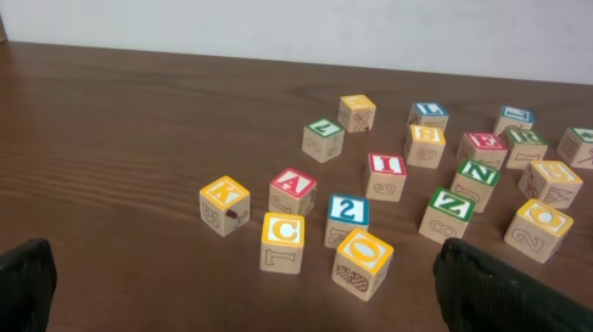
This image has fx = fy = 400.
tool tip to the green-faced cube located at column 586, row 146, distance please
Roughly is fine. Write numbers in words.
seventeen inches

